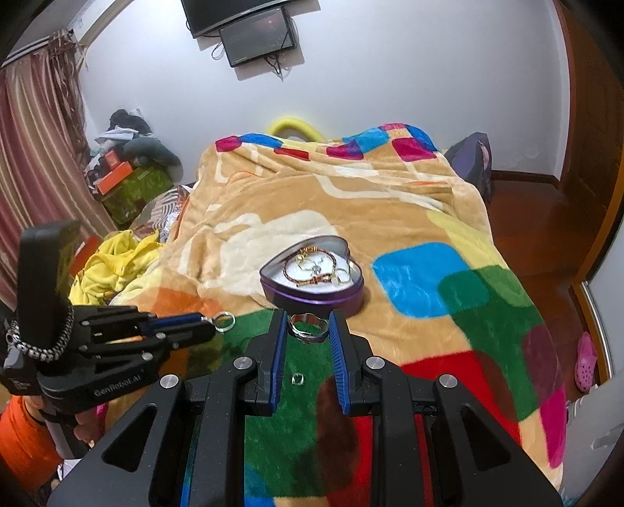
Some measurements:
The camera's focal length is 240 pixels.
Tell me how far into the scene the spot at (193, 195) sits, measured from the camera. Reply in plain English.
Answer:
Roughly 26.2 inches.
Tell me how far into the scene the spot at (173, 85) sits, measured from the camera. Reply in plain English.
Answer:
Roughly 44.9 inches.
Tell me how far into the scene the spot at (222, 335) sits, measured from the camera. Reply in plain English.
Answer:
Roughly 9.1 inches.
Tell me how far into the scene the spot at (416, 93) sits, measured from the camera. Reply in plain English.
Answer:
Roughly 40.1 inches.
Tell me how far into the scene the spot at (436, 208) sits, measured from the camera. Reply in plain English.
Answer:
Roughly 14.2 inches.
Tell me how far into the scene the spot at (196, 408) sits, measured from the camera. Reply in plain English.
Answer:
Roughly 2.5 inches.
Kindly provide the distance between the spot at (222, 335) and the spot at (173, 85). Reply in plain English.
Answer:
The distance is about 68.2 inches.
i need the depth for the spot at (210, 192)
Reply in plain English.
Answer:
Somewhere near 24.6 inches.
